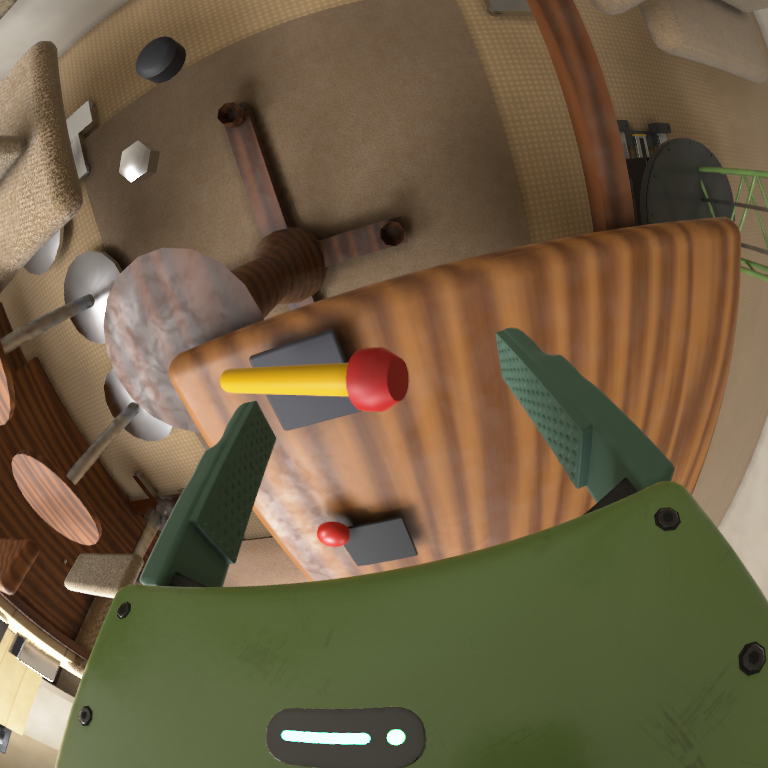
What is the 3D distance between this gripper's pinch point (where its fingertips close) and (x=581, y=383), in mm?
82

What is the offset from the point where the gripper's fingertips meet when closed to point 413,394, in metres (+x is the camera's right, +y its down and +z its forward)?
(0.033, 0.009, 0.222)

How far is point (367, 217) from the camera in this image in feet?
3.143

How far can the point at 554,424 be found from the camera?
0.091 m

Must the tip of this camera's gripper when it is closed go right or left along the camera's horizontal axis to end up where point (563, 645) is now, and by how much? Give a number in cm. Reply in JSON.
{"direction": "right", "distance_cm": 2.3}

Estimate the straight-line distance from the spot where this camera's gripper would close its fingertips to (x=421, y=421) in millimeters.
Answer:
245

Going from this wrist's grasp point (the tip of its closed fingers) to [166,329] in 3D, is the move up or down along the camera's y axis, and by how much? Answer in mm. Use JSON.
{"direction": "up", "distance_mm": 71}

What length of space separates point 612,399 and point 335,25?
120.8 cm

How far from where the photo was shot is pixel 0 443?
0.801 meters

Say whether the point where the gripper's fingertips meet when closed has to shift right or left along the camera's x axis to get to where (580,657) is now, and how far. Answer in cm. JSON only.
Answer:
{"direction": "right", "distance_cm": 2.4}

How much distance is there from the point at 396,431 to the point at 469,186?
868mm

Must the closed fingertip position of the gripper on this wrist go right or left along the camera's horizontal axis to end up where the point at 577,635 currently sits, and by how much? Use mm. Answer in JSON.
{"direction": "right", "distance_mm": 24}

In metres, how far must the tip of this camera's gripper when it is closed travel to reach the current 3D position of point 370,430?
0.246

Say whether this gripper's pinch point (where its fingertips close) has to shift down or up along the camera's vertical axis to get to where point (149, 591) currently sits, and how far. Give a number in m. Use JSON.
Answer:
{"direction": "down", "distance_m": 0.038}

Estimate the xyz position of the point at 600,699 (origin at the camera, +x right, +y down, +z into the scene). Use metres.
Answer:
(0.022, 0.033, 0.021)

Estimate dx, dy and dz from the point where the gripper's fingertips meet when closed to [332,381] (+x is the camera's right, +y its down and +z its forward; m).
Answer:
(-0.027, -0.004, 0.055)

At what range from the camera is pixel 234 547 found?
0.098m

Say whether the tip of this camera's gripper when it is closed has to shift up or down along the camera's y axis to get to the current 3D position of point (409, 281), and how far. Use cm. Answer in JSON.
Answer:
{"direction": "up", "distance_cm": 9.9}

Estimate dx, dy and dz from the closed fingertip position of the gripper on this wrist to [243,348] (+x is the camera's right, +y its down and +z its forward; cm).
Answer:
(-14.1, -3.9, 19.3)

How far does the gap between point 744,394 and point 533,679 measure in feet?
8.458
